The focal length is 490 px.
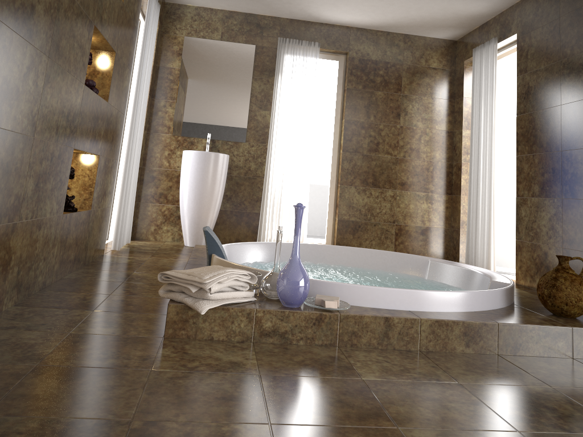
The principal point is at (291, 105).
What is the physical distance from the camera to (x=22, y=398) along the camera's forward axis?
4.09ft

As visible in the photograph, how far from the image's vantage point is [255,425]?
1214mm

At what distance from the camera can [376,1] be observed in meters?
4.84

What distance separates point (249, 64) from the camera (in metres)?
5.34

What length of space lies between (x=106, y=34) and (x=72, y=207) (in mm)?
1074

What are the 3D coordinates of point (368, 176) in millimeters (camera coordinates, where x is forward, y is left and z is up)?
(5326, -835, -766)

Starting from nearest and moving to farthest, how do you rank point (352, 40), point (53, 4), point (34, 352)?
point (34, 352) < point (53, 4) < point (352, 40)

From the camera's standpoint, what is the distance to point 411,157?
5431mm

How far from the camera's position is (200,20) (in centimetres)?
535

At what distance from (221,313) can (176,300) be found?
18cm

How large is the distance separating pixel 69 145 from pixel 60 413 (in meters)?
1.65

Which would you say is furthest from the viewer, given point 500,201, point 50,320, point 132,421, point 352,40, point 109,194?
point 352,40

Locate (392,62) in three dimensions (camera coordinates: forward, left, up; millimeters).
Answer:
(5585, -1147, 489)

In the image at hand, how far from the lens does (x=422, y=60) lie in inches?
222

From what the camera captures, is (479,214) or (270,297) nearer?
(270,297)

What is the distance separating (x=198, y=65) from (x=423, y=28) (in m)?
2.50

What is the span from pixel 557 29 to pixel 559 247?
1.69 m

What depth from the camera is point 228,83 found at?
17.3 ft

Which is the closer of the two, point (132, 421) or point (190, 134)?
point (132, 421)

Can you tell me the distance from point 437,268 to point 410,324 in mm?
1509

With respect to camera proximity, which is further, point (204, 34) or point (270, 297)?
point (204, 34)

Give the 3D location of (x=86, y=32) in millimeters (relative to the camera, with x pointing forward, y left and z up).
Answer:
(2683, 1119, 400)

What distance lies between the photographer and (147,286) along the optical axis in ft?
8.93
